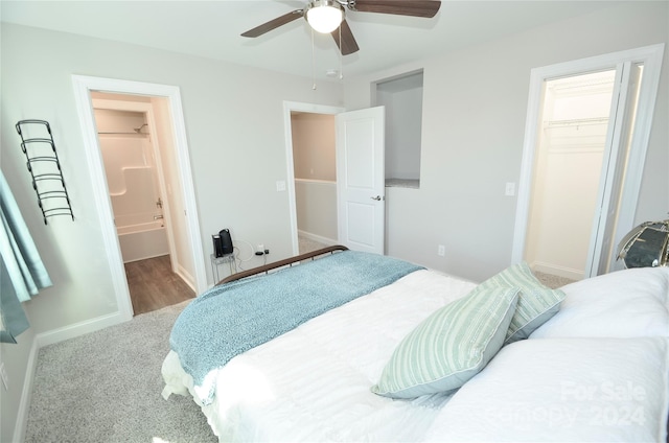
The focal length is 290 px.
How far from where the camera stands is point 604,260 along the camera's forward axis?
2.37 metres

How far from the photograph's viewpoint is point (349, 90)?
3.91 m

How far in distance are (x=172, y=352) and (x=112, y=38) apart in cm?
251

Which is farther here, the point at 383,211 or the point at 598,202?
the point at 383,211

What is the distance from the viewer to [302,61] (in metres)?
3.04

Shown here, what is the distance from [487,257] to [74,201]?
12.5 ft

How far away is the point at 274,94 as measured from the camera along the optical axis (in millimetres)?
3377

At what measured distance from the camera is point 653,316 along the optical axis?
80 centimetres

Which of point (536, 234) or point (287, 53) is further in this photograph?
point (536, 234)

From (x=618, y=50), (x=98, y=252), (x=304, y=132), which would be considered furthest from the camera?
(x=304, y=132)

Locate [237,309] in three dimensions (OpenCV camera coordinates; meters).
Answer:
(-0.51, 0.47, 1.54)

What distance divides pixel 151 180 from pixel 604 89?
6.09 metres

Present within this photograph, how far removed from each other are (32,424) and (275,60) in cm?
332

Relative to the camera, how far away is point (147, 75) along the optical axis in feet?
8.45

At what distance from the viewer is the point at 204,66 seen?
2.86 m

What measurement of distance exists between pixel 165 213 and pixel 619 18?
15.5 ft

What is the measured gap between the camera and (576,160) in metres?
3.12

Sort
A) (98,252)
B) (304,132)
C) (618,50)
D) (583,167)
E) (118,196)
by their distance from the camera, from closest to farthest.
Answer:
(618,50), (98,252), (583,167), (118,196), (304,132)

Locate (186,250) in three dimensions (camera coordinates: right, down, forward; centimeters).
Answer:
(-170, 33, 332)

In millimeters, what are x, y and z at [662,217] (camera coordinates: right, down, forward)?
(2337, -26, 2061)

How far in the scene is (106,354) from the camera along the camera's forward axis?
224 cm

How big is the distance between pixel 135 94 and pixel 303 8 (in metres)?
1.85

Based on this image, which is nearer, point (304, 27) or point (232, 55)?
point (304, 27)
